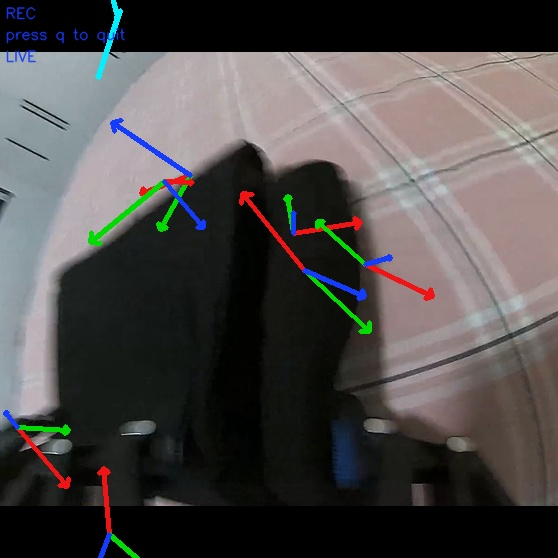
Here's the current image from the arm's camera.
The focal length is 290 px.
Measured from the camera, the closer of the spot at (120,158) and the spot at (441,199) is the spot at (441,199).
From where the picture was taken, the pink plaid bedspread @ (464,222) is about 4.3 in away.
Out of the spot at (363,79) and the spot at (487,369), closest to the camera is the spot at (487,369).
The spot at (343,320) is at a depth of 4.5 in.
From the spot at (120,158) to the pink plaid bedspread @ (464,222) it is 23.6 in.
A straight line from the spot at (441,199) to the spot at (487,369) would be 3.1 in long.
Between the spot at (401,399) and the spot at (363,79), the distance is 8.6 in.
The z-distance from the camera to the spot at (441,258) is 4.4 in.
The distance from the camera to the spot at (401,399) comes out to 4.0 in.
